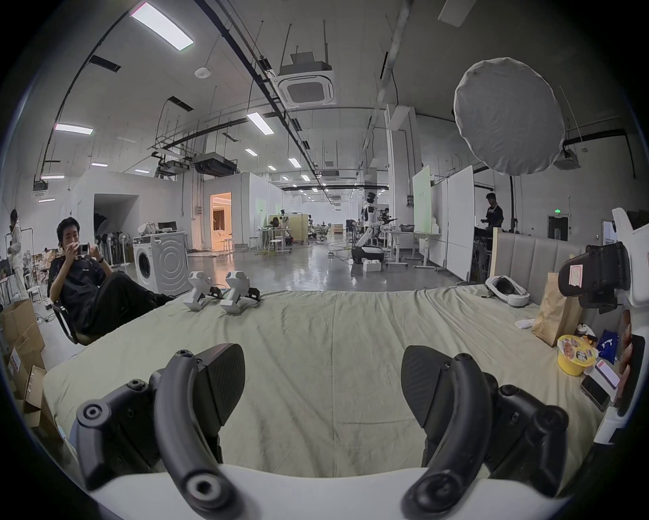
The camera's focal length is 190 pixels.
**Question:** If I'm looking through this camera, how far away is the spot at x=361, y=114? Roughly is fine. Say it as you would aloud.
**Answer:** Five hundred twenty-five centimetres.

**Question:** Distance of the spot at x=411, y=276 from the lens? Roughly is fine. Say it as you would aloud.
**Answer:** Three hundred fifteen centimetres.

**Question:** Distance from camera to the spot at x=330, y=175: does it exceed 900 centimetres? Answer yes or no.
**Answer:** No.

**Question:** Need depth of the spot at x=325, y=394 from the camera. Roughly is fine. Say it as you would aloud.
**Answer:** Thirty-five centimetres.

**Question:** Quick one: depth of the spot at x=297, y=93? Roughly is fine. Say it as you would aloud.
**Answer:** Two hundred fifty-three centimetres.

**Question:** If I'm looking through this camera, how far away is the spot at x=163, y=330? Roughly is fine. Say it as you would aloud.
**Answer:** Fifty-three centimetres.

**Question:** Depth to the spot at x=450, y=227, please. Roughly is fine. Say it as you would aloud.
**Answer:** Two hundred ninety-nine centimetres.

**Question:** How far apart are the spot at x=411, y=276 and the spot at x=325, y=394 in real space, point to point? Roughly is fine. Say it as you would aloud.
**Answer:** Three hundred eighteen centimetres.

